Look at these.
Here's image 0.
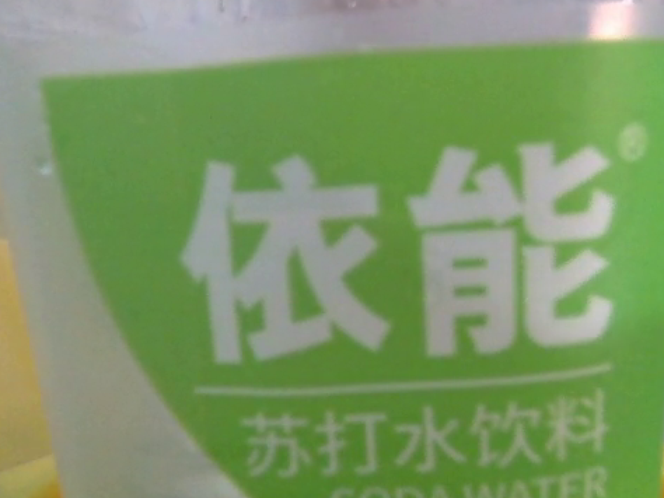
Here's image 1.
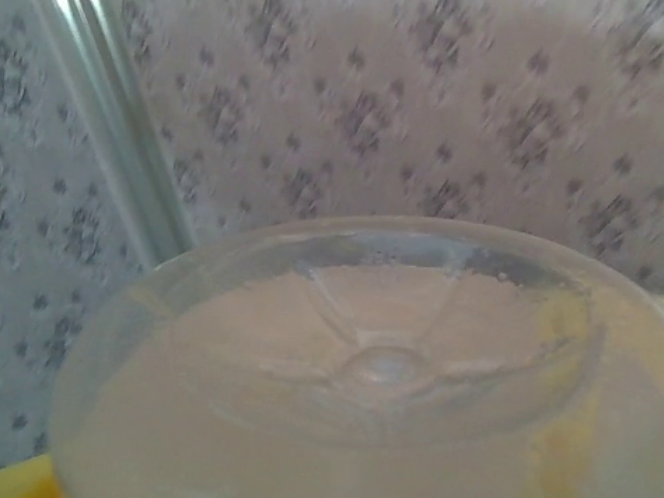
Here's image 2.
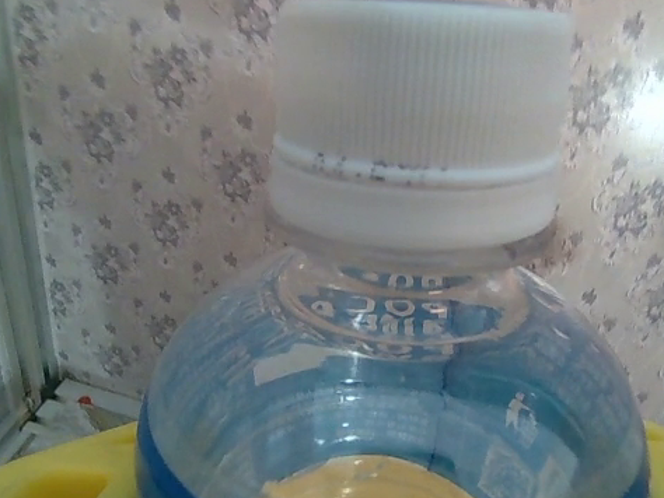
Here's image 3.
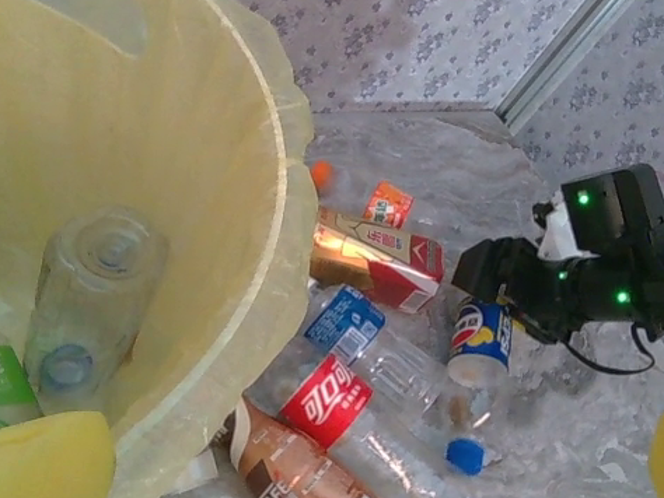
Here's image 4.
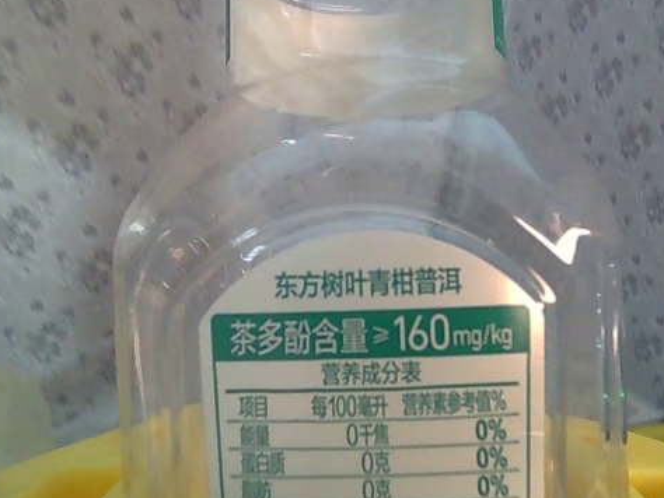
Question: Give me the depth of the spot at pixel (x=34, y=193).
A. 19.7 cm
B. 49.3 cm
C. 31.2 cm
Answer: B.

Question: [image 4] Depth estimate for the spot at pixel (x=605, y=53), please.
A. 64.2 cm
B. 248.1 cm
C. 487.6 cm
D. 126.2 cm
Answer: A.

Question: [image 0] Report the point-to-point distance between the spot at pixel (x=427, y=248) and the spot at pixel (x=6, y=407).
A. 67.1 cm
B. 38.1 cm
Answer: B.

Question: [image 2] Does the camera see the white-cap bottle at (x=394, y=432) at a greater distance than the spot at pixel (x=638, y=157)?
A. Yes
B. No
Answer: B.

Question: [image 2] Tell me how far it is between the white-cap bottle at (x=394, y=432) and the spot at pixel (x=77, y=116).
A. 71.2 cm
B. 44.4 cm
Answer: B.

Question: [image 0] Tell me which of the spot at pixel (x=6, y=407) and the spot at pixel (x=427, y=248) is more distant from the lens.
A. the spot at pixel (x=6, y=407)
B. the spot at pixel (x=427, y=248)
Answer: A.

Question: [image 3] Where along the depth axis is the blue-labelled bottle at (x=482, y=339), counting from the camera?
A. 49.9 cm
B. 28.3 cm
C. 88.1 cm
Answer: A.

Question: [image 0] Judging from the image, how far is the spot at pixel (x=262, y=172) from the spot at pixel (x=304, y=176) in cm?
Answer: 0.4 cm

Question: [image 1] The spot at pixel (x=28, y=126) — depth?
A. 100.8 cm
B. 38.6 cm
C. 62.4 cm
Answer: B.

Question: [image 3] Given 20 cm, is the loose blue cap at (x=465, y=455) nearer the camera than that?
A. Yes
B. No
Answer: B.

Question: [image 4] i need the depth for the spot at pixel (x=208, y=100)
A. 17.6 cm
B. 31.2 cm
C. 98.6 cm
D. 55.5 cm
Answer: D.

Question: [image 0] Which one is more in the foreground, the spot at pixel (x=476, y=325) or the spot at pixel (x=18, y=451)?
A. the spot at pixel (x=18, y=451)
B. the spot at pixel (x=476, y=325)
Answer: B.

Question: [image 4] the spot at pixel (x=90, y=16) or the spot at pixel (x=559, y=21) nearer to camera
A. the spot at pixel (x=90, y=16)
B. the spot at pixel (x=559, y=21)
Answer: A.

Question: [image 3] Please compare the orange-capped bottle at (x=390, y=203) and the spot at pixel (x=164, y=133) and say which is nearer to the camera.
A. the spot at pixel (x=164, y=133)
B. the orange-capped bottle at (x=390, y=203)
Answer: A.

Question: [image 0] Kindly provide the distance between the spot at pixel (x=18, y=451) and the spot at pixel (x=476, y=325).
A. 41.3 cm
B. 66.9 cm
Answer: A.

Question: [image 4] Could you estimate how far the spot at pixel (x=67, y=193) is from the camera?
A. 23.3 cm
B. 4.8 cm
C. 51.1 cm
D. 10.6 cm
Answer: C.

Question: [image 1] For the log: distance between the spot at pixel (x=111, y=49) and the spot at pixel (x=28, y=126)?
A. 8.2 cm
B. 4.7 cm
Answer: A.

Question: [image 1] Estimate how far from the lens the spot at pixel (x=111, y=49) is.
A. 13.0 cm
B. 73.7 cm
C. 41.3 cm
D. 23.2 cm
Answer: C.

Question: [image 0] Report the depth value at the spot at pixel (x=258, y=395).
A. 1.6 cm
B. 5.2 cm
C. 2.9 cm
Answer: B.

